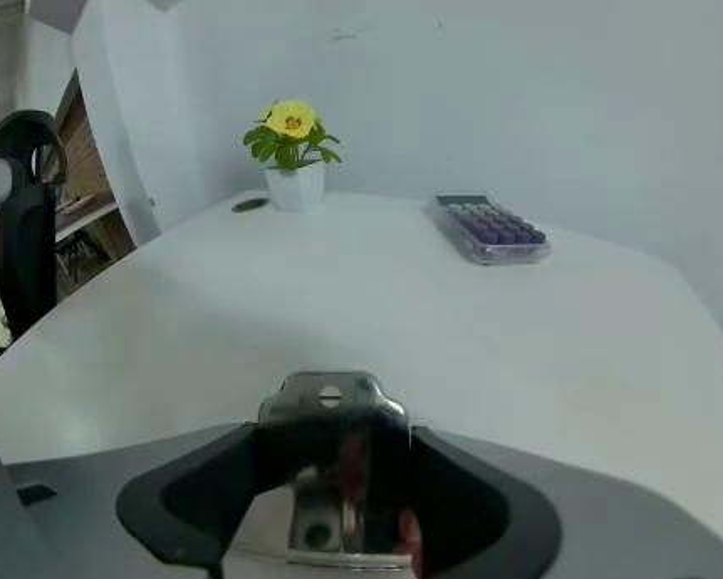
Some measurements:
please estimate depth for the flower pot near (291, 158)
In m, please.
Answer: It's roughly 0.306 m from the lens.
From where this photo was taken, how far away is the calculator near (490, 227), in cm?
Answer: Estimated at 24.3 cm.
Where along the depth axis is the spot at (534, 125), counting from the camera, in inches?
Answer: Its depth is about 12.8 in.
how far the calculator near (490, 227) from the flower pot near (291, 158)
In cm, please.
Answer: About 25.5 cm.
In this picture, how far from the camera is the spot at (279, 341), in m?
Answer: Approximately 0.170 m.
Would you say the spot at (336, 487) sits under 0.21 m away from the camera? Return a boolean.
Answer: True
